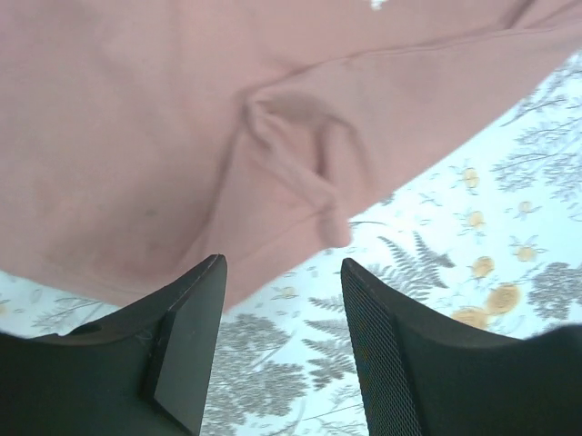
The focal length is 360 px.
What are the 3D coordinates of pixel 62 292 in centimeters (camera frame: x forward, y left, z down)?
(25.4, 15.9, 5.2)

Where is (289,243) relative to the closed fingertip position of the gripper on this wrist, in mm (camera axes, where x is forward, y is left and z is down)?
(114, -6, -1)

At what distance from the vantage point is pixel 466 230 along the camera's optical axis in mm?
278

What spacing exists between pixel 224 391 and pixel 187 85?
0.237 m

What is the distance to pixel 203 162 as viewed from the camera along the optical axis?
0.789 feet

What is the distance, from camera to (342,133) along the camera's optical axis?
24.6cm

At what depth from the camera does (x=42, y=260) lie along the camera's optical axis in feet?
0.807

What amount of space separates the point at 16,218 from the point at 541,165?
0.381 m

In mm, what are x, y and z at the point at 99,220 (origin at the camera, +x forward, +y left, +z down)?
(243, 126, -1)

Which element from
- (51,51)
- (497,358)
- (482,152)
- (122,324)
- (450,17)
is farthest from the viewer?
(482,152)

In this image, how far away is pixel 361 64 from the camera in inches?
9.24

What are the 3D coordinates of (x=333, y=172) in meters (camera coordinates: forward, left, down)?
(0.253, -0.035, -0.035)

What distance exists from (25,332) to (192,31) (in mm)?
243

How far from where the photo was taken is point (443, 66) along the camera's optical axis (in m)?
0.241

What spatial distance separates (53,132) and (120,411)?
220mm

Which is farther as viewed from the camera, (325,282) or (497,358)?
(325,282)

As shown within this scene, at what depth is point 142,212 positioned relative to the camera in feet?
0.803

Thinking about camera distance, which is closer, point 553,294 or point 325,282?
point 325,282

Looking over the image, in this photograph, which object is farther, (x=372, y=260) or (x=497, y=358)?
(x=372, y=260)

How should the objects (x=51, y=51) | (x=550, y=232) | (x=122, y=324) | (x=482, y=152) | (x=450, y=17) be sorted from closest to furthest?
(x=122, y=324)
(x=51, y=51)
(x=450, y=17)
(x=482, y=152)
(x=550, y=232)

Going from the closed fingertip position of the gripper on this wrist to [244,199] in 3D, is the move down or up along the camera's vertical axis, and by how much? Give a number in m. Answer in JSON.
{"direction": "up", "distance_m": 0.033}

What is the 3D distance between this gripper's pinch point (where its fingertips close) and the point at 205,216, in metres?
0.117

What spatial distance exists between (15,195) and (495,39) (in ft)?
1.111

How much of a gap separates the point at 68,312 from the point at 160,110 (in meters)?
0.162

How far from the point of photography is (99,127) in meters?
0.227

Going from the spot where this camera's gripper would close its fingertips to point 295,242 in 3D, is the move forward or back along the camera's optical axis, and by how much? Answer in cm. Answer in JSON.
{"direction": "forward", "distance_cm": 11.5}

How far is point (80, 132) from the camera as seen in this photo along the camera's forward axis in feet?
0.741
